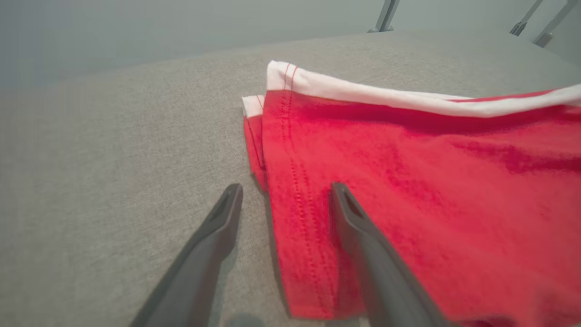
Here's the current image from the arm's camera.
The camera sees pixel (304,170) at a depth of 4 inches.
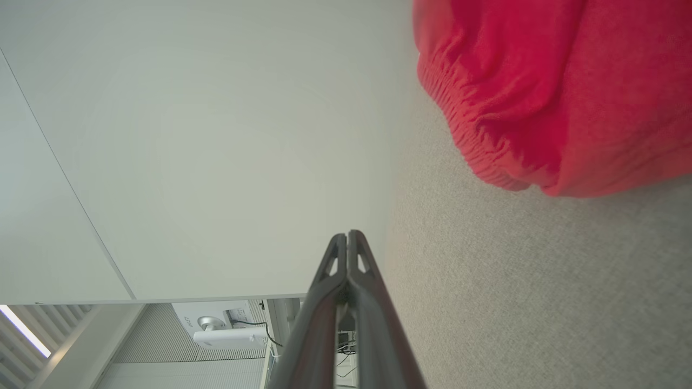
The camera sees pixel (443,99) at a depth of 5 inches.
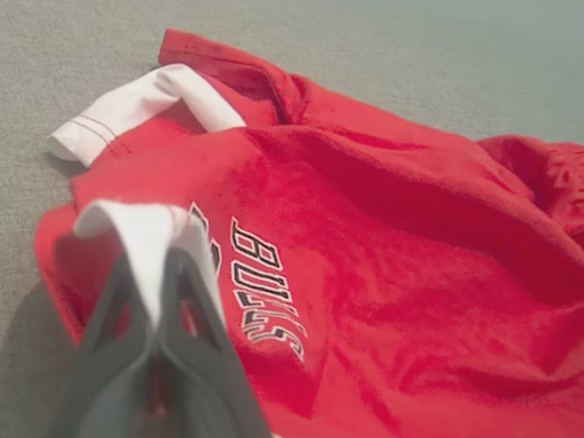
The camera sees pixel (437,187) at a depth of 9 inches.
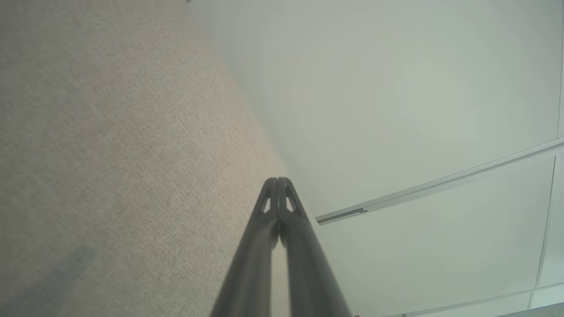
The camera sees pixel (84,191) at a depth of 5 inches.
